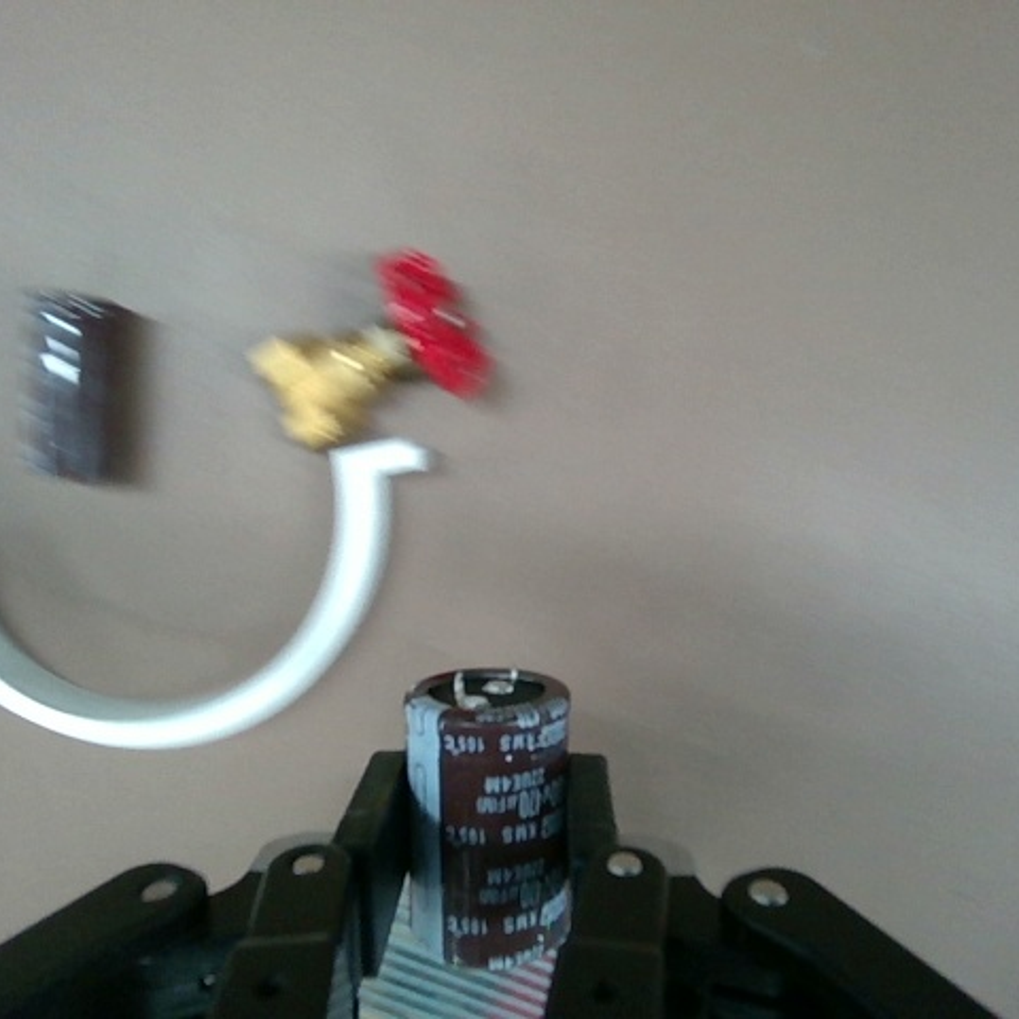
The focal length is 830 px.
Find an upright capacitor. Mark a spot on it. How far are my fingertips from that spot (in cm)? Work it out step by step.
Where the fingertips would meet: at (486, 829), depth ≈ 16.4 cm
Upright capacitor: at (489, 820), depth ≈ 14.1 cm
Forward = object depth − fingertip depth = 14.1 − 16.4 = -2.3 cm
Right of the fingertips ≈ 0.2 cm
Down from the fingertips ≈ -1.0 cm
Total distance = √(forward² + right² + down²) = √((-2.3)² + 0.2² + (-1.0)²) = 2.5 cm
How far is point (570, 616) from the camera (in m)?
0.313
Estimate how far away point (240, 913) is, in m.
0.113
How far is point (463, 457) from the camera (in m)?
0.306
